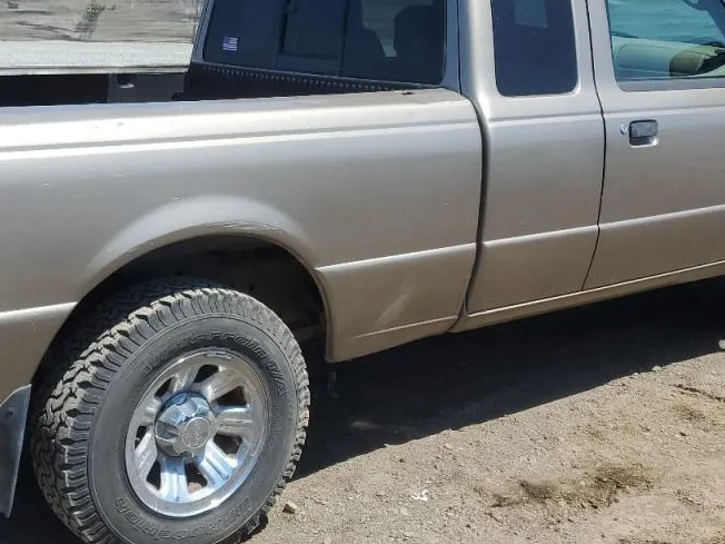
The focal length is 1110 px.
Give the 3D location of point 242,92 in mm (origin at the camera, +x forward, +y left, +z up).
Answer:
(4798, 521, 781)

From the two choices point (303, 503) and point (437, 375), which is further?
point (437, 375)

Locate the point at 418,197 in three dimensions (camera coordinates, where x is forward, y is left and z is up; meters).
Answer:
(3.68, -0.18, 0.25)

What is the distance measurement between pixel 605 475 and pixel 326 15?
2.08m

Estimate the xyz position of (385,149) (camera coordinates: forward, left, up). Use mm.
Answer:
(3561, -71, 392)

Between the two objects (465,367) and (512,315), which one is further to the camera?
(465,367)

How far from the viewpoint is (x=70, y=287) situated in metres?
2.97

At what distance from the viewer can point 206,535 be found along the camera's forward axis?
11.2 ft

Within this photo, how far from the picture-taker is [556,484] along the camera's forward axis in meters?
4.13

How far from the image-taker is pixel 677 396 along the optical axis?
16.5 feet

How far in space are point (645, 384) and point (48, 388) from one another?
299cm

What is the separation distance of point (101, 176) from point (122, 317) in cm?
42

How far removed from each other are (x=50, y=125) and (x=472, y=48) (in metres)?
1.63

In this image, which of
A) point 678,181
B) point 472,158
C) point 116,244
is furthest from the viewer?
point 678,181

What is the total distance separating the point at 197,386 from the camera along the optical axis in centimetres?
337

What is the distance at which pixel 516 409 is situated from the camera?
189 inches

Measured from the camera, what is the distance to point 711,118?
4638 millimetres

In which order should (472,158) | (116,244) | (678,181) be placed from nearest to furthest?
(116,244), (472,158), (678,181)

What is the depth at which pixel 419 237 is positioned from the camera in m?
3.73

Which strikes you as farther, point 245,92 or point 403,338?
point 245,92

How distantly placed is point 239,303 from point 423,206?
736 millimetres

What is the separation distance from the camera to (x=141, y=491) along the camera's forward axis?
323cm

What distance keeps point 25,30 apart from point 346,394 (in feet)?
78.4
